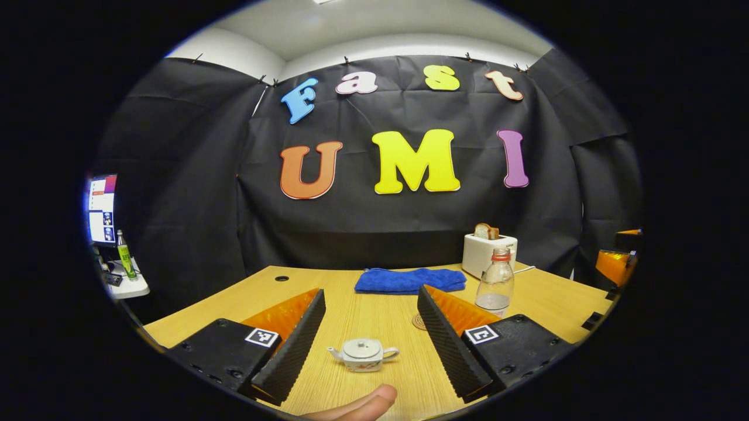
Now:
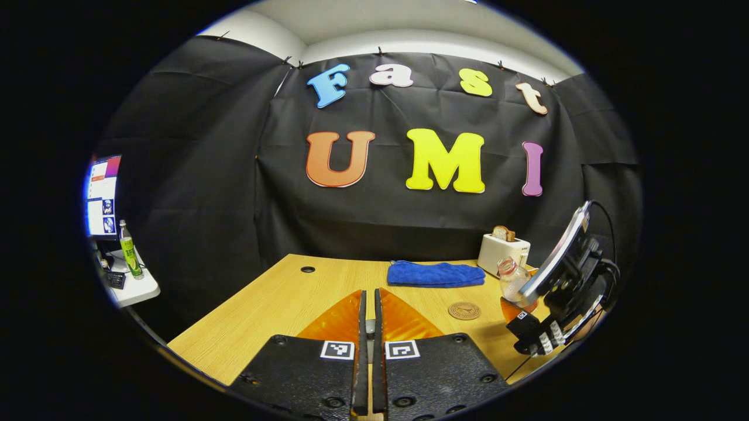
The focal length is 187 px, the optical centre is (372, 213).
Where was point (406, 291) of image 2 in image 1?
[372, 299]
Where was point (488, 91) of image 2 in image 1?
[455, 84]
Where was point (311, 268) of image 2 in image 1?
[285, 277]
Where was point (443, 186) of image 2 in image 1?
[414, 187]
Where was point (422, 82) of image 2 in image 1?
[386, 85]
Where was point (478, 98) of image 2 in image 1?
[445, 93]
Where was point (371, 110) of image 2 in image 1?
[339, 120]
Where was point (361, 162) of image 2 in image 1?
[330, 172]
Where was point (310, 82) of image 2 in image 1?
[283, 99]
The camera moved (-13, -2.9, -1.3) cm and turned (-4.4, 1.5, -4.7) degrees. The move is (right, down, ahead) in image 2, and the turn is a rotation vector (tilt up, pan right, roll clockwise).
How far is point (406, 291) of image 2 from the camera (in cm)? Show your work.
Match in image 1: (372, 299)
Lens distortion: too large to triangulate
Depth by eye: about 49.6 cm
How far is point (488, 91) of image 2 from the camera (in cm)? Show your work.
Match in image 1: (455, 84)
Lens distortion: too large to triangulate
Depth by eye: about 61.2 cm
